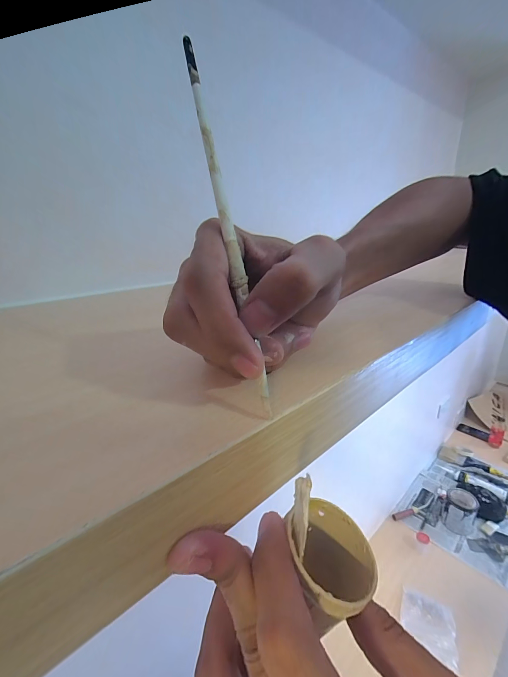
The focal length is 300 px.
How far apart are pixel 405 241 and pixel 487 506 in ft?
4.79

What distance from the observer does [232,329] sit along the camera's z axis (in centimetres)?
11.5

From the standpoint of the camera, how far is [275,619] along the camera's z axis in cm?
9.1

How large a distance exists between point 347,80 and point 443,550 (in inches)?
57.09

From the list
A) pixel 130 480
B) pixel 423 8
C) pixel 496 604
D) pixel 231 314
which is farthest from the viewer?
pixel 496 604

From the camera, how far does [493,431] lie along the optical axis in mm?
1548

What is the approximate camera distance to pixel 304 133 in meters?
0.72

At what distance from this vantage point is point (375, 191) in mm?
1036

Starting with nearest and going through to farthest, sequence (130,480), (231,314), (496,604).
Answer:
(130,480) < (231,314) < (496,604)

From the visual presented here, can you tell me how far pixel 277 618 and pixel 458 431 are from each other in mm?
1978

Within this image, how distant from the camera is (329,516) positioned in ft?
0.46

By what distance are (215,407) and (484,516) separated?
154.7 centimetres

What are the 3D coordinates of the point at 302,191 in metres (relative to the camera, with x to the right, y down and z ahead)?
(0.160, -0.480, 0.973)

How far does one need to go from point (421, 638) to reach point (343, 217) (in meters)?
1.34

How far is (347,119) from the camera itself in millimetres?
681

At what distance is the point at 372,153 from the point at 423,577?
1397 mm

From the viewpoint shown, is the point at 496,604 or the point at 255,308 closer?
the point at 255,308

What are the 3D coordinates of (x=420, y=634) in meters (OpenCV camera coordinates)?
(0.485, 0.860, 0.867)

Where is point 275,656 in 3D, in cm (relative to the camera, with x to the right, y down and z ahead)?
(0.6, 9.0, 8.5)

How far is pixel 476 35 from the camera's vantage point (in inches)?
26.04

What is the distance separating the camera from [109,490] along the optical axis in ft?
0.30

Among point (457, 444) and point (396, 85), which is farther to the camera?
point (457, 444)

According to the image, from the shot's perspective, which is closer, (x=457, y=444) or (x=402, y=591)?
(x=402, y=591)
